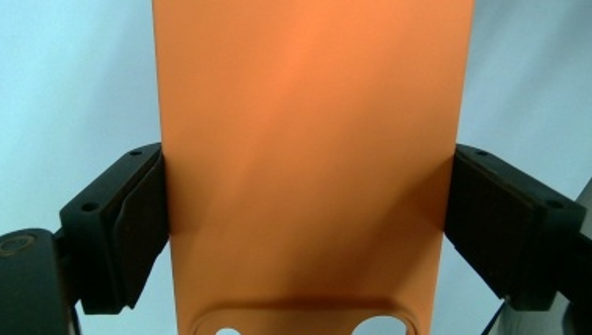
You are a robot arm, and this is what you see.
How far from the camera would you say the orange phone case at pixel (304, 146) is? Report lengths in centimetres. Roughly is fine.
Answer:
8 centimetres
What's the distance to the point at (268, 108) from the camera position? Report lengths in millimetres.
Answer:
78 millimetres
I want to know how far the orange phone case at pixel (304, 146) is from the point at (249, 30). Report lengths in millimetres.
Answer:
29 millimetres
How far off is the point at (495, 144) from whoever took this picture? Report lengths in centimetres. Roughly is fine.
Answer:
22 centimetres
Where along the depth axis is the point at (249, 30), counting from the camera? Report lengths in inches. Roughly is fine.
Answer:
3 inches
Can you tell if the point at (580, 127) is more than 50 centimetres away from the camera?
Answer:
no
